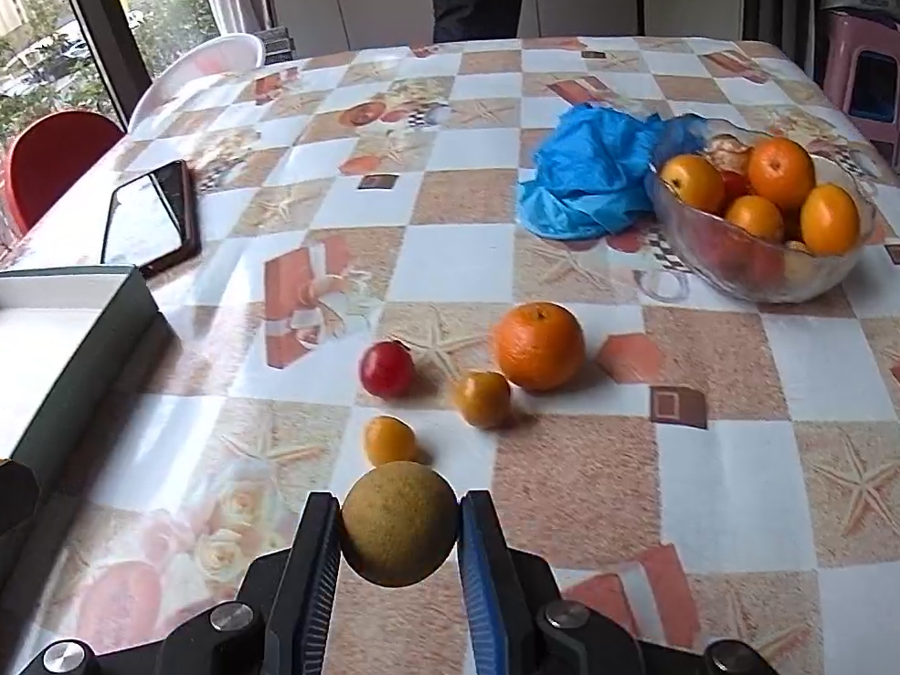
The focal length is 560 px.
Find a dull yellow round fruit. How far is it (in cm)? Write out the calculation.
Location: (401, 513)
Endpoints: (399, 461), (399, 586)
Size in pixels = 586 - 461 = 125 px
Real size ≈ 2.6 cm
Distance from the camera = focal length × real size / size in pixels = 560 × 2.6 / 125 = 11.6 cm
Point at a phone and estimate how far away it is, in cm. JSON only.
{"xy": [153, 233], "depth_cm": 37.1}
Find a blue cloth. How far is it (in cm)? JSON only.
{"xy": [589, 188], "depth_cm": 28.0}
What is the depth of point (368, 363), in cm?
23.3
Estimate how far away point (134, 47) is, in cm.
116.2
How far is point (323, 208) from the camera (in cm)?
35.5
